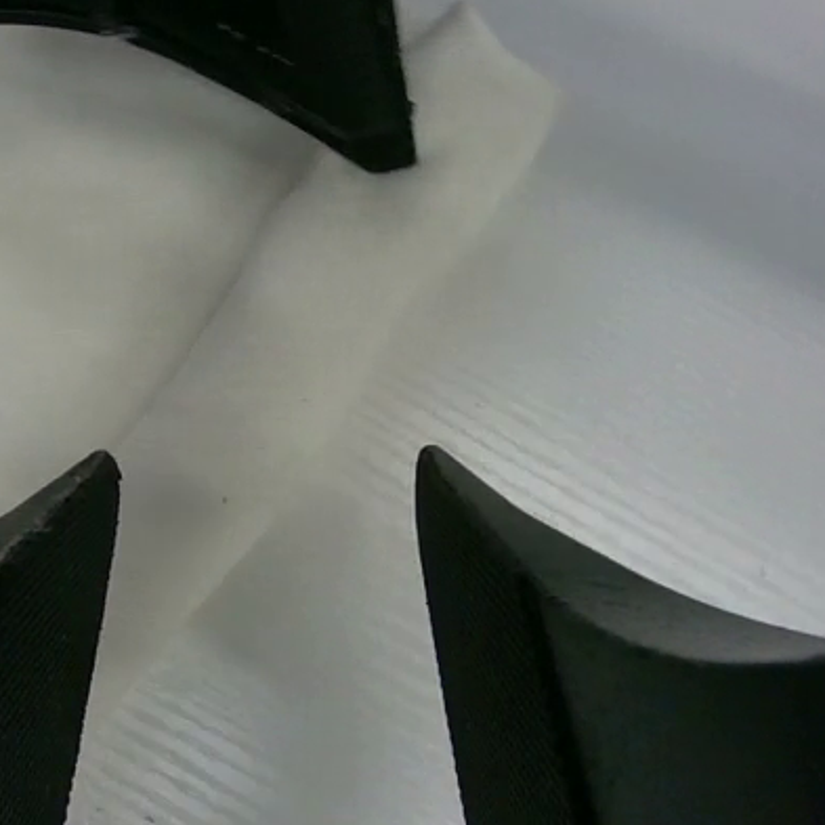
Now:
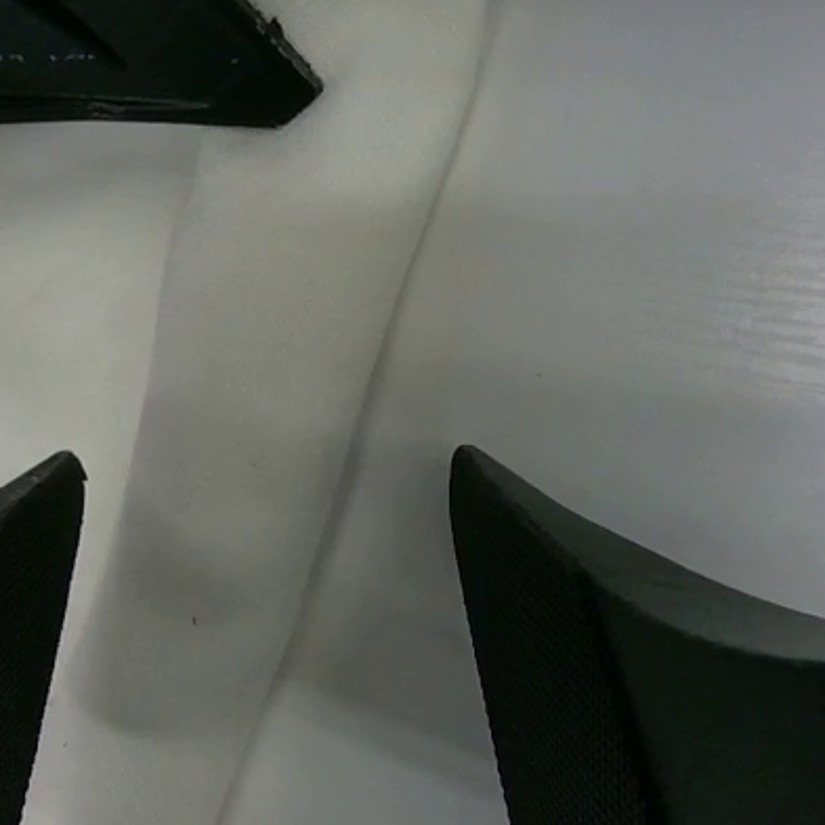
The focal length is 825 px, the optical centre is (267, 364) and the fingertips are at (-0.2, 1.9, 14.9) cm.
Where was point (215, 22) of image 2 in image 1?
[382, 86]
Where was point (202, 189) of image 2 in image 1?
[304, 194]
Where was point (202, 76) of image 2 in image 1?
[354, 117]
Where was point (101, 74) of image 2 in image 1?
[285, 77]
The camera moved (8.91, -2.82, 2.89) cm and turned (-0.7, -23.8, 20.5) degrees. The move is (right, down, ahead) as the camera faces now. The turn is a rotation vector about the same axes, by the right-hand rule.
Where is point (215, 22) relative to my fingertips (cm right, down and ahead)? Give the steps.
In image 1: (382, 86)
Lens distortion: small
Without the rotation = (382, 86) rotated by (0.7, 23.8, -20.5) degrees = (638, -55)
Parallax in x = 638 − 215 = 423 px
Pixels from centre = 638 − 267 = 371 px
Depth = (focal length × move right − pixels from centre × move ahead) ÷ parallax = (825 × 8.91 − 371 × 2.89) ÷ 423 = (7350.75 − 1072.19) ÷ 423 = 6278.56 ÷ 423 = 14.8 cm
Right of the camera = (x − centre x) × depth ÷ focal length = (215 − 267) × 14.8 ÷ 825 = -0.9 cm
Down from the camera = (y − centre y) × depth ÷ focal length = (22 − 364) × 14.8 ÷ 825 = -6.1 cm
From the fingertips = (right, down, depth) − fingertips = (-0.9, -6.1, 14.8) − (-0.2, 1.9, 14.9) = (-0.7, -8.0, -0.1) cm
Between the fingers? no
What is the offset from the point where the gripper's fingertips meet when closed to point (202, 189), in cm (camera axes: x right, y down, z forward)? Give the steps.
In image 1: (304, 194)
Lens distortion: small
Without the rotation = (304, 194) rotated by (0.7, 23.8, -20.5) degrees = (594, 99)
Parallax in x = 594 − 202 = 392 px
Pixels from centre = 594 − 267 = 327 px
Depth = (focal length × move right − pixels from centre × move ahead) ÷ parallax = (825 × 8.91 − 327 × 2.89) ÷ 392 = (7350.75 − 945.03) ÷ 392 = 6405.72 ÷ 392 = 16.3 cm
Right of the camera = (x − centre x) × depth ÷ focal length = (202 − 267) × 16.3 ÷ 825 = -1.3 cm
Down from the camera = (y − centre y) × depth ÷ focal length = (189 − 364) × 16.3 ÷ 825 = -3.5 cm
From the fingertips = (right, down, depth) − fingertips = (-1.3, -3.5, 16.3) − (-0.2, 1.9, 14.9) = (-1.1, -5.4, 1.4) cm
Between the fingers? no
